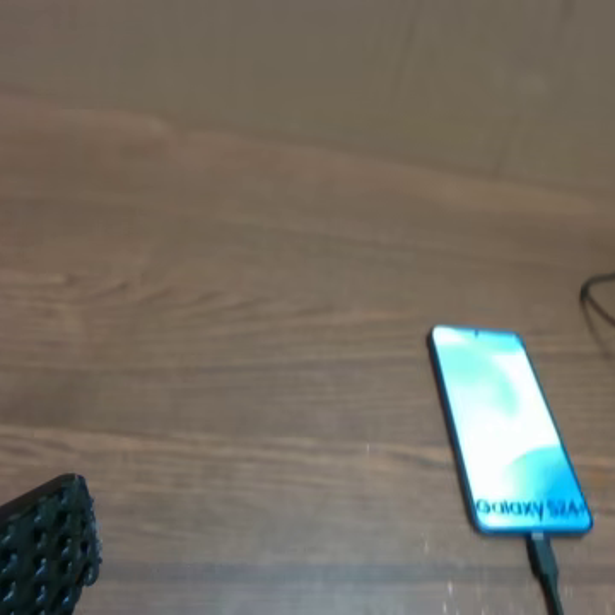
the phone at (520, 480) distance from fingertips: 26.4 cm
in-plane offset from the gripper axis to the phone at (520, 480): 9.4 cm right, 16.6 cm down
